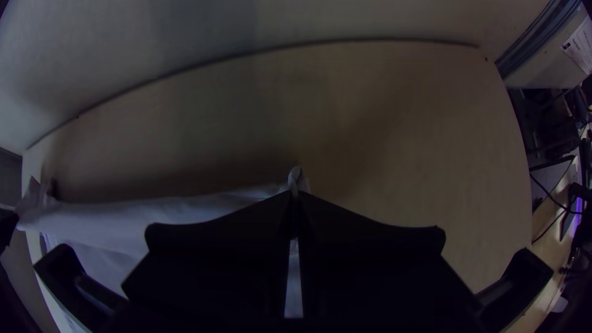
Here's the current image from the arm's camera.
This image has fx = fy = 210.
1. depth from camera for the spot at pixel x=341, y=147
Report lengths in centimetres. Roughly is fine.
18
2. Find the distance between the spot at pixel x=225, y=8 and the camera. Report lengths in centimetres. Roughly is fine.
16
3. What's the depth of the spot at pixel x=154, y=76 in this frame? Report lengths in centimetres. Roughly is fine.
21
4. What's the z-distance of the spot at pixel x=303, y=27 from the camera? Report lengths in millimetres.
198
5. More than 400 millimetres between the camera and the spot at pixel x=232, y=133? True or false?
False
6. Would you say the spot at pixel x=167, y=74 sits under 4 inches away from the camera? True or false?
False
